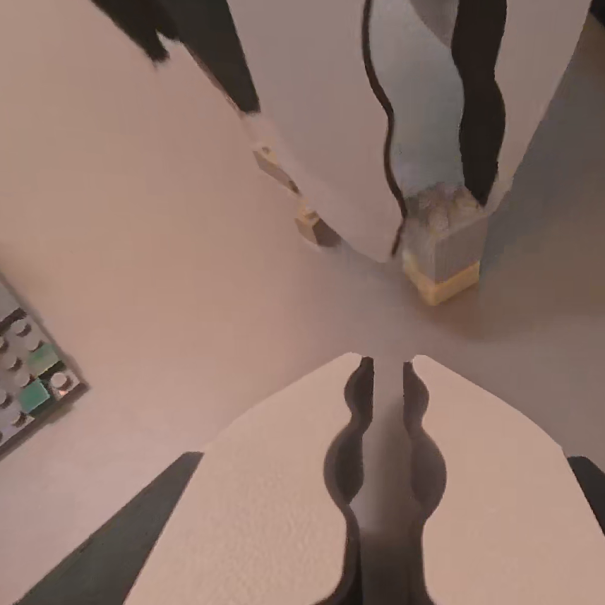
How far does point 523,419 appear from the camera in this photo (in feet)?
0.318

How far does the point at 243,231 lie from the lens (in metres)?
0.196

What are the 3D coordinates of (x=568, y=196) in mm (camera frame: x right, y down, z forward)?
(84, -32, 174)

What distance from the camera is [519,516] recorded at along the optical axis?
0.245ft

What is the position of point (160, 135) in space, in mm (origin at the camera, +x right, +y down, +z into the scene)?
(-46, -55, 224)

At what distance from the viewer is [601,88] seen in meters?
0.191

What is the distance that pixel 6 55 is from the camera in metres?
0.262

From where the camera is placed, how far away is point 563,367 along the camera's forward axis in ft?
0.483

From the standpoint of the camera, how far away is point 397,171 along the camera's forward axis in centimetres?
19.4

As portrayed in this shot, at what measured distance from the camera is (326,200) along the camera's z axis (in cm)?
13.1

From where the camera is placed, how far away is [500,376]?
0.494 feet
